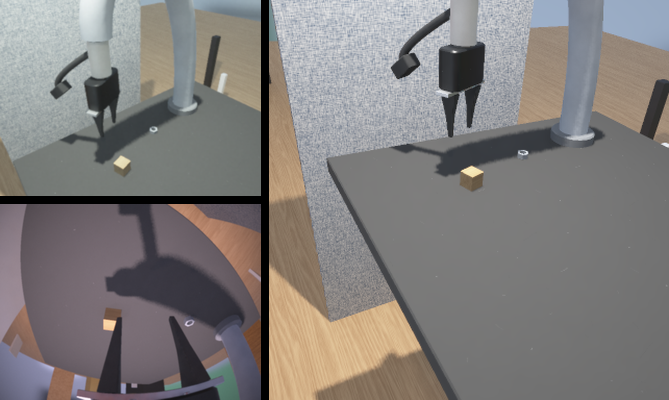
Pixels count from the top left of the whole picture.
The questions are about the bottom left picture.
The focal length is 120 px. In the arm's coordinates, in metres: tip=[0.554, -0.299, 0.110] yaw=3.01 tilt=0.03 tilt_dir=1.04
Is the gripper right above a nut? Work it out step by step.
Nut: pixel (188, 319)
Going straight down, the gripper lands at: (141, 285)
Gap right in the picture ≈ 0.096 m
Gap up in the picture ≈ -0.071 m
Picture right, in the arm's axes = (cos(yaw), sin(yaw)) = (cos(3.01), sin(3.01)) = (-0.991, 0.131)
Picture up, in the arm's axes = (-sin(yaw), cos(yaw)) = (-0.131, -0.991)
Move = gap right × picture right + gap up × picture up = 0.096 × (-0.991, 0.131) + (-0.071) × (-0.131, -0.991) = (-0.086, 0.083) m
New position = tip + move = (0.554, -0.299) + (-0.086, 0.083) = (0.468, -0.216) m
Length of the move = √((-0.086)² + 0.083²) = 0.120 m
Lined up (within 0.02 m)? 0.120 ≥ 0.02, so no
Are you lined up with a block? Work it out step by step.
Block: pixel (110, 317)
Going straight down, the gripper lands at: (141, 285)
Gap right in the picture ≈ -0.047 m
Gap up in the picture ≈ -0.046 m
Picture right, in the arm's axes = (cos(yaw), sin(yaw)) = (cos(3.01), sin(3.01)) = (-0.991, 0.131)
Picture up, in the arm's axes = (-sin(yaw), cos(yaw)) = (-0.131, -0.991)
Move = gap right × picture right + gap up × picture up = -0.047 × (-0.991, 0.131) + (-0.046) × (-0.131, -0.991) = (0.053, 0.039) m
New position = tip + move = (0.554, -0.299) + (0.053, 0.039) = (0.607, -0.260) m
Length of the move = √(0.053² + 0.039²) = 0.066 m
Lined up (within 0.02 m)? 0.066 ≥ 0.02, so no
